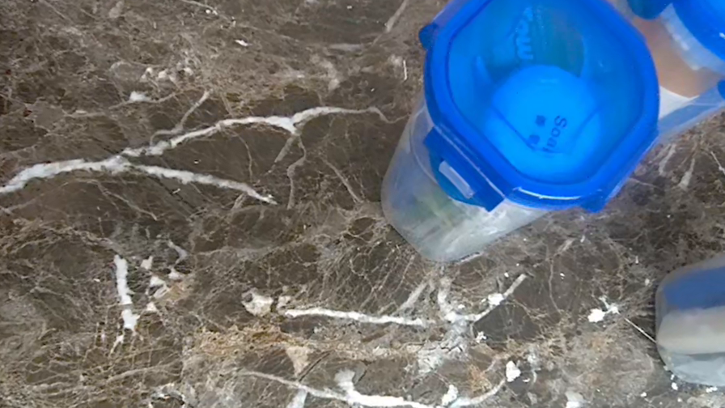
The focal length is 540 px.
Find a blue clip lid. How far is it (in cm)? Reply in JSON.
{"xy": [543, 83], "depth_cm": 18.8}
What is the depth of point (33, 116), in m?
0.310
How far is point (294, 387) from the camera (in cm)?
29.7
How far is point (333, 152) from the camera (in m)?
0.329
